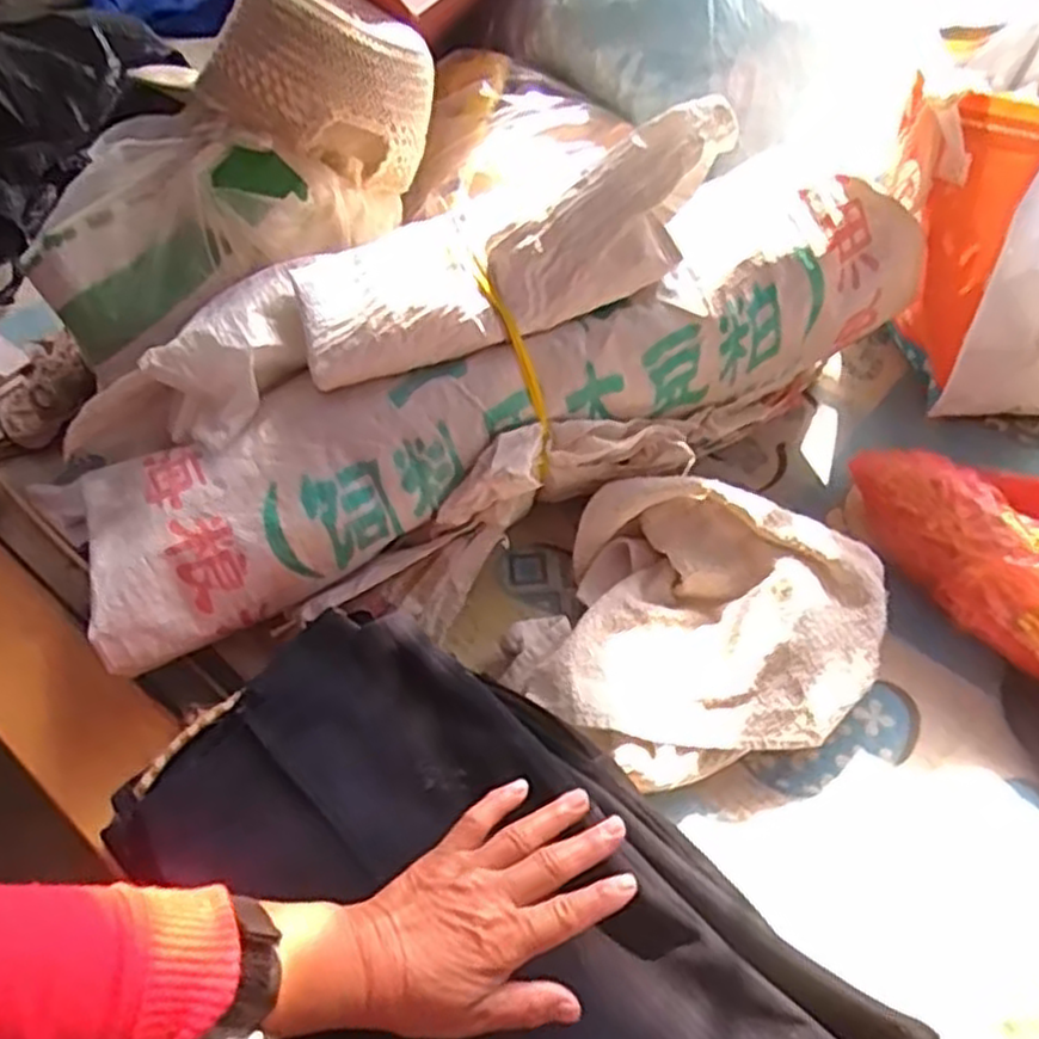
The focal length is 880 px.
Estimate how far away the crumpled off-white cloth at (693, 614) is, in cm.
65.1
